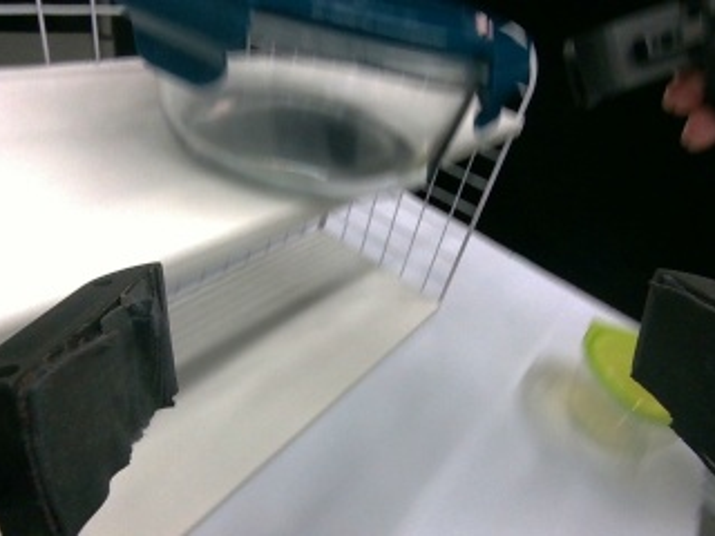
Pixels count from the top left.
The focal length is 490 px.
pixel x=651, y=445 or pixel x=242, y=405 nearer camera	pixel x=242, y=405
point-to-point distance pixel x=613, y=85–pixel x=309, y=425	26.5 cm
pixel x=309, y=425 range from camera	33.0 cm
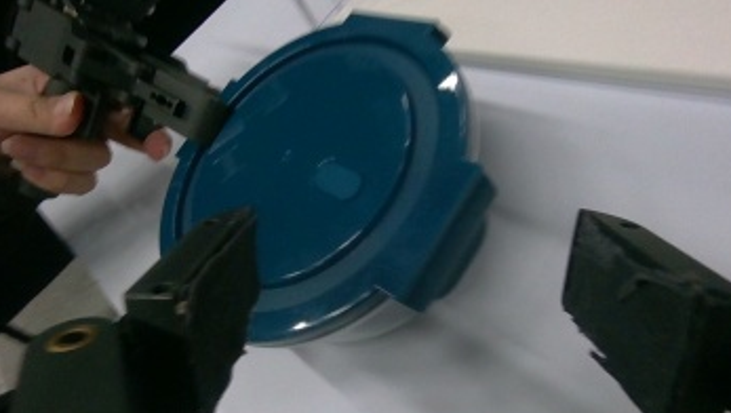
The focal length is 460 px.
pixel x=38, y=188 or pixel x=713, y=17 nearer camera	pixel x=713, y=17
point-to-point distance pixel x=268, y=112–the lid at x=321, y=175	5.3 cm
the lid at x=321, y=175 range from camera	18.3 cm
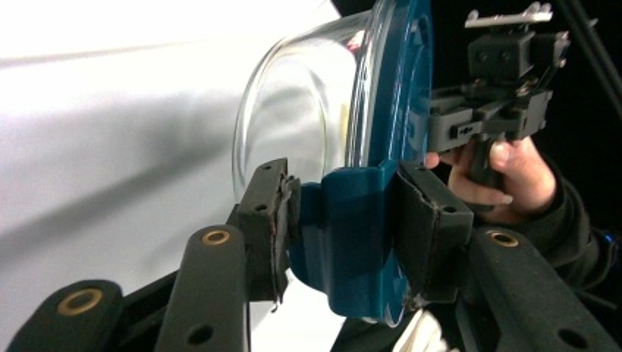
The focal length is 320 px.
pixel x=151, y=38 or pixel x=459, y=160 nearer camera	pixel x=151, y=38
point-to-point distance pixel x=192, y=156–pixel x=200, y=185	2.2 cm
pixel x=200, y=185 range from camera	21.3 cm
